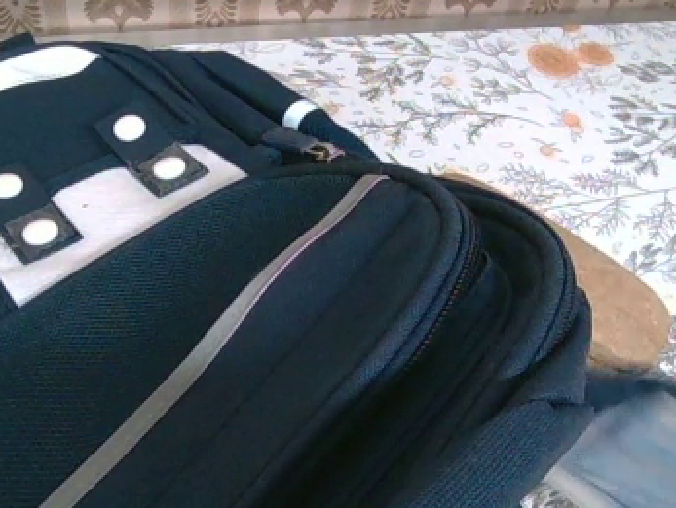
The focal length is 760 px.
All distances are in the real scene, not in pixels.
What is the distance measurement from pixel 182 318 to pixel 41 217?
0.342ft

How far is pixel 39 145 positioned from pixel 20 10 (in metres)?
0.24

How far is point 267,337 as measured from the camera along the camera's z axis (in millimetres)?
193

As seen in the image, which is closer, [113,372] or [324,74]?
[113,372]

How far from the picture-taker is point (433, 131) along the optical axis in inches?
20.77

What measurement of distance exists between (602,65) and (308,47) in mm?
233

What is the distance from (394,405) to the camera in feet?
0.60

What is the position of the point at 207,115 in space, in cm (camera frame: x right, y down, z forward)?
(-6.3, -6.6, 36.9)

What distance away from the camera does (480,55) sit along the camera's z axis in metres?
0.59

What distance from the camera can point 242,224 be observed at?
256mm

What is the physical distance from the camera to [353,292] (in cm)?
19.5

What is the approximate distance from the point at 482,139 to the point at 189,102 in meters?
0.23

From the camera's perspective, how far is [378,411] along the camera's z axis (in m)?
0.18

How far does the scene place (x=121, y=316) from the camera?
24.1 cm

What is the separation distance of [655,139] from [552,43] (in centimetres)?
11.5

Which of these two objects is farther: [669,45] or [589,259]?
[669,45]

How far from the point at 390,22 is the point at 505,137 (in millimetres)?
152

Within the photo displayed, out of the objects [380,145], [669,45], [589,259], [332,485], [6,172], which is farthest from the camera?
[669,45]

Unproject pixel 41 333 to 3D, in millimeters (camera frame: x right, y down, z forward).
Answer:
(-96, 26, 239)

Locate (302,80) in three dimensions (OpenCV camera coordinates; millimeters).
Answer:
(-25, -121, 538)

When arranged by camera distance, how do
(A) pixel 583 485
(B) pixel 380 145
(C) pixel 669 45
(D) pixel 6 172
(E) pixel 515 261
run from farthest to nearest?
(C) pixel 669 45
(B) pixel 380 145
(A) pixel 583 485
(D) pixel 6 172
(E) pixel 515 261

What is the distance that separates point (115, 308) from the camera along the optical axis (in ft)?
0.80

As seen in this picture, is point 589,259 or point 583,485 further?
point 589,259
